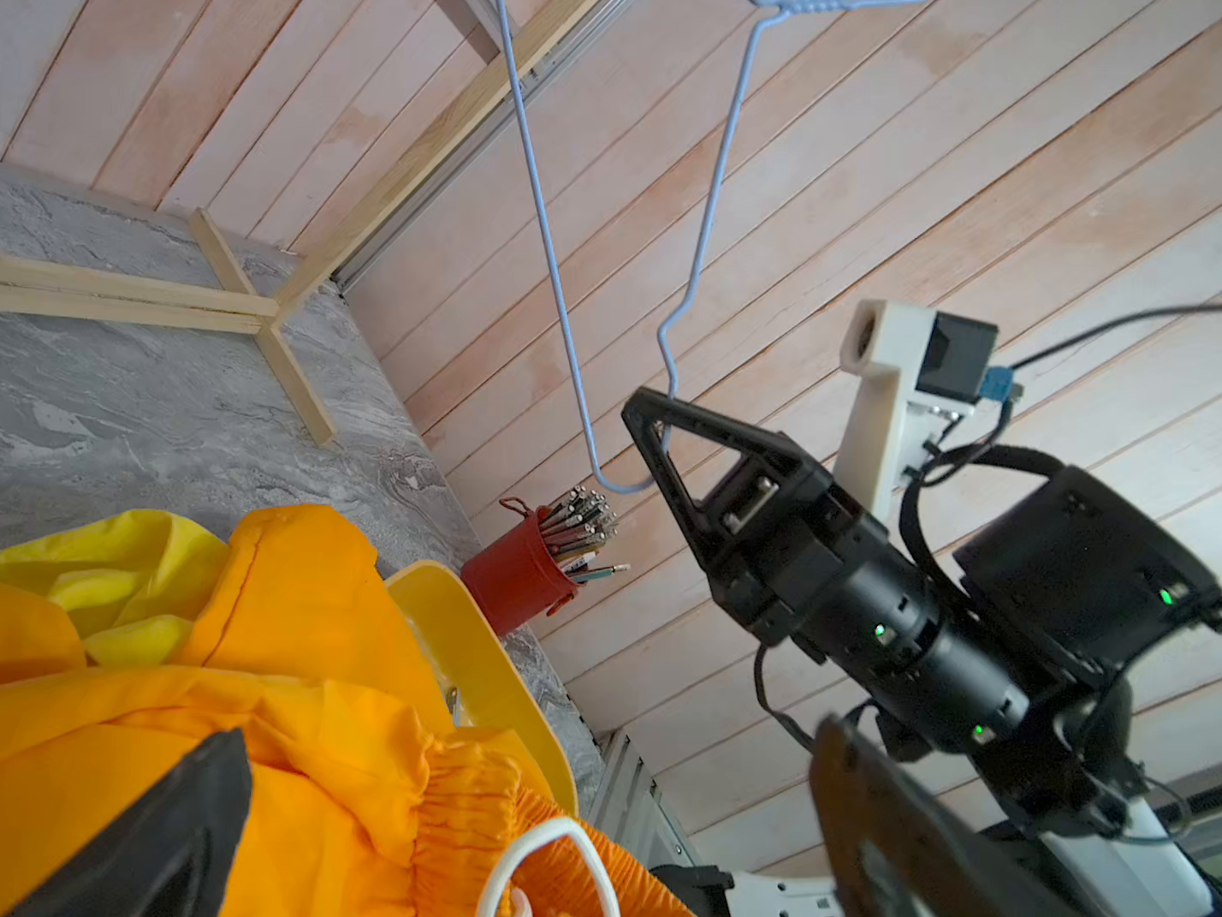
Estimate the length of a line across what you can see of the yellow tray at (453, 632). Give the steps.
True size ≈ 6.2 cm
Edges: (461, 708), (518, 673)
Size in pixels = sqrt((518 - 461)^2 + (708 - 673)^2) = 67 px
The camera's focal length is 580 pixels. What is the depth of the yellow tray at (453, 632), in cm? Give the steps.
Distance = focal length * true size / size in pixels = 580 * 6.2 / 67 = 53.7 cm
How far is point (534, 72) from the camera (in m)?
0.739
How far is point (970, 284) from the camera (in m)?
0.625
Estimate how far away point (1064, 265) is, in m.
0.599
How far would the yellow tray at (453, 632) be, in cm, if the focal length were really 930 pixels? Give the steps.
Distance = focal length * true size / size in pixels = 930 * 6.2 / 67 = 86.1 cm
